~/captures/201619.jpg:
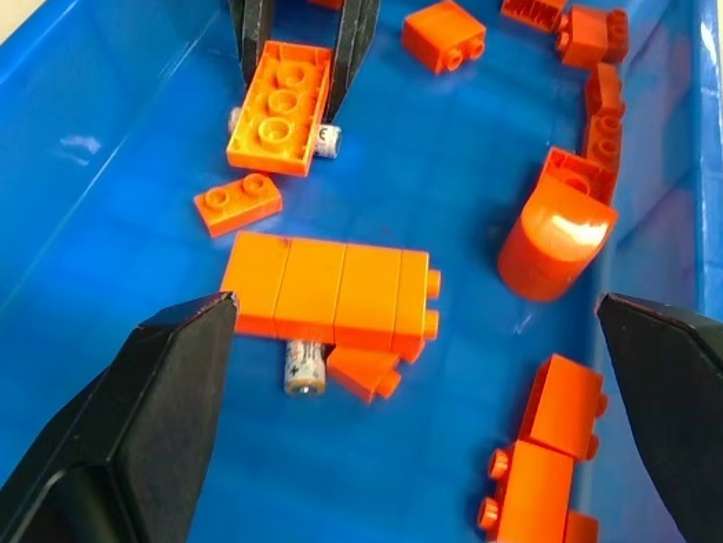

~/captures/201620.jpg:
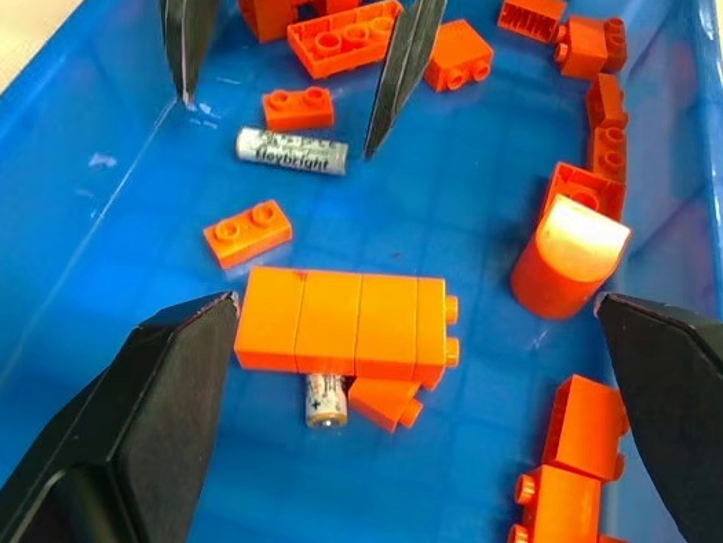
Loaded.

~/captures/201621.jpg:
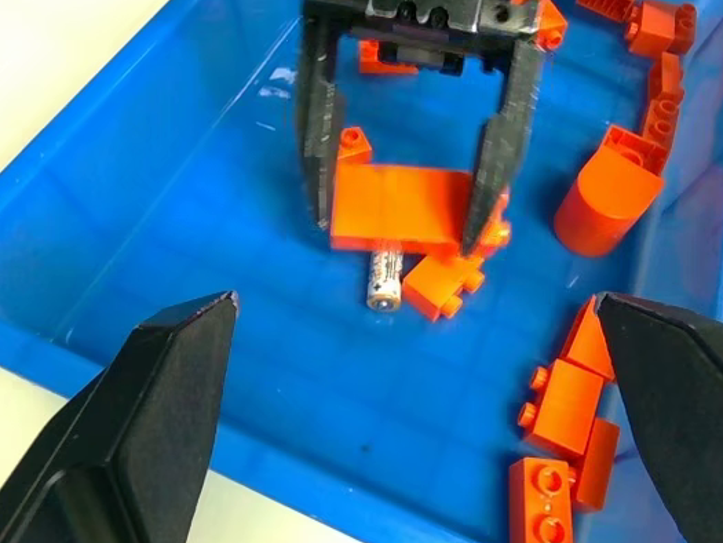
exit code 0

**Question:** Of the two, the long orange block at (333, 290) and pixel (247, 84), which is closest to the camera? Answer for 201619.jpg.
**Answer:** long orange block at (333, 290)

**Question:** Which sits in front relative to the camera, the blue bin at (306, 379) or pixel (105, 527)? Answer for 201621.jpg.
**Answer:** pixel (105, 527)

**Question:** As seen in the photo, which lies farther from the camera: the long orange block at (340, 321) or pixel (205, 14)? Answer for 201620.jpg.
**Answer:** pixel (205, 14)

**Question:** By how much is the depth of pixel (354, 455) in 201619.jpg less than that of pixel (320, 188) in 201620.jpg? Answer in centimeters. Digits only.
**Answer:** 5.8

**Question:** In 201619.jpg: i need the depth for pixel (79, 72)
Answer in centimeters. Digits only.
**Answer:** 19.4

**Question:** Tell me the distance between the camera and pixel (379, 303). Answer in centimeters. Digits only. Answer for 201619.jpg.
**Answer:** 16.6

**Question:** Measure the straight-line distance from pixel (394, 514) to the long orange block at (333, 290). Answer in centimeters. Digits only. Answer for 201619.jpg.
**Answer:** 7.0

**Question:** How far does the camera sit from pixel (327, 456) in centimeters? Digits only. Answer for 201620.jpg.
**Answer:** 17.2

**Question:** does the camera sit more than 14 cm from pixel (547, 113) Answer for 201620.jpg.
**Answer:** yes

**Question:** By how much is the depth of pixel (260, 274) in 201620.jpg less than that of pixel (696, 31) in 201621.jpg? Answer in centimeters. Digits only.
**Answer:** 11.9

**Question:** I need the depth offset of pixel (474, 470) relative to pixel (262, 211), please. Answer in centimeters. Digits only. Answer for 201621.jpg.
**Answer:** -4.8

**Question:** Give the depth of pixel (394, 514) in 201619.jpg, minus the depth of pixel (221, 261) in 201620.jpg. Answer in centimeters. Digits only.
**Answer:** -3.8

